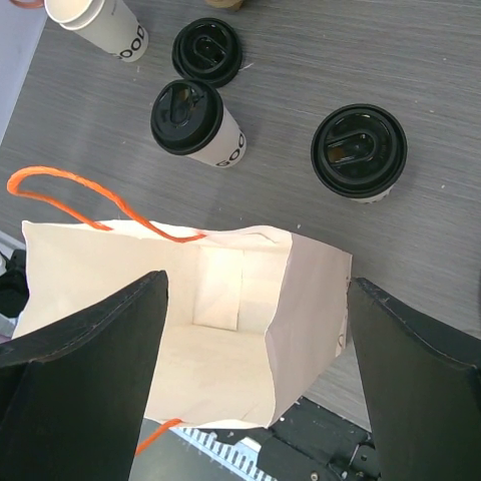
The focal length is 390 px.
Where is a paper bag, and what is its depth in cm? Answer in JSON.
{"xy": [256, 326], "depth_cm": 50.3}
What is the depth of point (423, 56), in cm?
46.8
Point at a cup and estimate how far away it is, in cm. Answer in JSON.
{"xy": [193, 125], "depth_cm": 42.4}
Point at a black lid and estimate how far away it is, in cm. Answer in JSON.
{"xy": [206, 49], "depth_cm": 52.7}
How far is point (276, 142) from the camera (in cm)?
52.2
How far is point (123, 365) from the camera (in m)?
0.105
